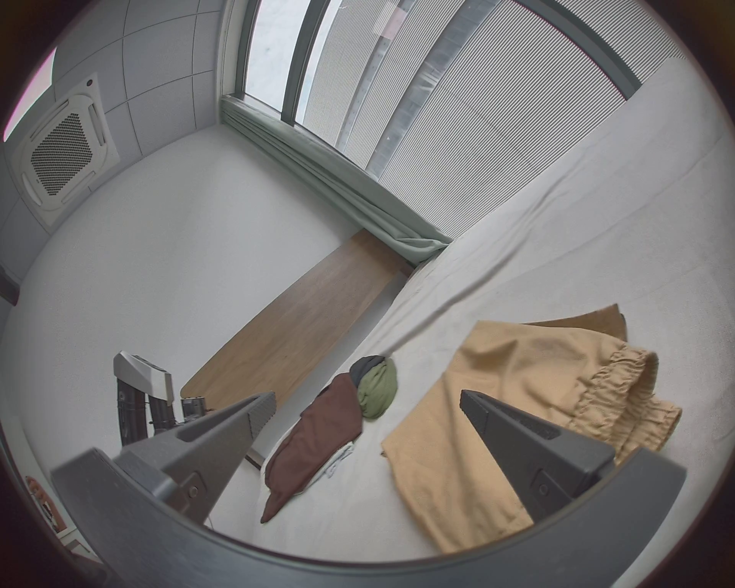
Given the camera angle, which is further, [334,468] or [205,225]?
[205,225]

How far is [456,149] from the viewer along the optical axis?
0.80 metres

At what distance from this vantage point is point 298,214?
4.169 ft

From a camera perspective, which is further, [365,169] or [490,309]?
[365,169]

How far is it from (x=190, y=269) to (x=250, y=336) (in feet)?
1.81

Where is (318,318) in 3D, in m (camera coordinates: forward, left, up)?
(1.022, 0.251, -0.124)

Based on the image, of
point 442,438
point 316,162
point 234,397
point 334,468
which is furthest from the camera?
point 316,162

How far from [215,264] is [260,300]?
1.184 ft

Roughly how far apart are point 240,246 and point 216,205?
0.41 meters

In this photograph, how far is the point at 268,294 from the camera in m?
1.00

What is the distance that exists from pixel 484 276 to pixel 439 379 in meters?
0.30

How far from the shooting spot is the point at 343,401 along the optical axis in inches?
18.07

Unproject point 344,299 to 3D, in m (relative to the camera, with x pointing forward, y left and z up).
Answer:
(1.118, 0.121, -0.026)

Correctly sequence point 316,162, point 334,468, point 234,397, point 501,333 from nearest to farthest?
point 501,333 < point 334,468 < point 234,397 < point 316,162

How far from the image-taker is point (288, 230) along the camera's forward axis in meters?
1.20

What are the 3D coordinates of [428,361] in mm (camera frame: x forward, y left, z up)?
(377, -125, -134)

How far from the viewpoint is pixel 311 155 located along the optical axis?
1161mm

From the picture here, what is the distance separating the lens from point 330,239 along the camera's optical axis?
1.28 m

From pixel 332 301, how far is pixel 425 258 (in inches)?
24.48

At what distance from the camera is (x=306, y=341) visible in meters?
0.95

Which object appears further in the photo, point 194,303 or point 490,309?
point 194,303

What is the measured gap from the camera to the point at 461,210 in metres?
0.98

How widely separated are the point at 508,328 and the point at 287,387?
2.995ft
